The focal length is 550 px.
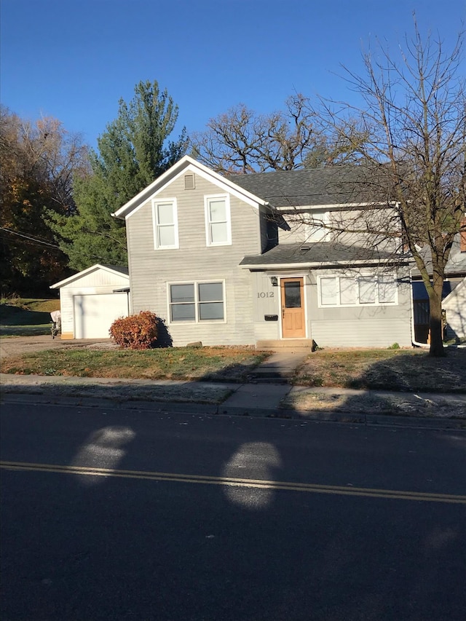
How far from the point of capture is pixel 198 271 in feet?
66.2

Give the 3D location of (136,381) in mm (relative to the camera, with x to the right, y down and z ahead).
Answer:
(-2319, 1716, 13156)

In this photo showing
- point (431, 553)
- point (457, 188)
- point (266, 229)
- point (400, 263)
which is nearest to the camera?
point (431, 553)

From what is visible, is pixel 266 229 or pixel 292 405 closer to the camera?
pixel 292 405

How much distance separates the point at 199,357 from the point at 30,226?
33.8 metres

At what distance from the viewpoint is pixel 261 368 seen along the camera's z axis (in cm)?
1461

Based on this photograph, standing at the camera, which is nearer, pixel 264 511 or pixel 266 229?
pixel 264 511

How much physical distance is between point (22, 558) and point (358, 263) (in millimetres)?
15837

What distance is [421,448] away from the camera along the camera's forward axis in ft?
25.2

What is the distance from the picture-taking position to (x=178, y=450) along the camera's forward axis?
24.5 ft

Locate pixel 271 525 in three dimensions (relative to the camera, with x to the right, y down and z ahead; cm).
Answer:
(35, 194, 491)

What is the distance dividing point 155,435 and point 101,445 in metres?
0.95

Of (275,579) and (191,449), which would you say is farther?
(191,449)

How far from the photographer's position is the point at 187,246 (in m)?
20.2

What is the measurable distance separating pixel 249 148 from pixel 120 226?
14.2 meters

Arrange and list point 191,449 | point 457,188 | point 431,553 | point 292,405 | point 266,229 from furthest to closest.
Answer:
point 266,229
point 457,188
point 292,405
point 191,449
point 431,553

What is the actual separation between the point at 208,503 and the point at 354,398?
20.0ft

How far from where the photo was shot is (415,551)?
440cm

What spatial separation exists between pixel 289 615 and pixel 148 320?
1654cm

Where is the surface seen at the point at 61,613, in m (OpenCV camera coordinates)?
(-1.12, 1.98, 3.57)

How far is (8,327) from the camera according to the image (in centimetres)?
3228

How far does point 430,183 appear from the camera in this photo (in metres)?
13.8

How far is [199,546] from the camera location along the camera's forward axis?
448 centimetres
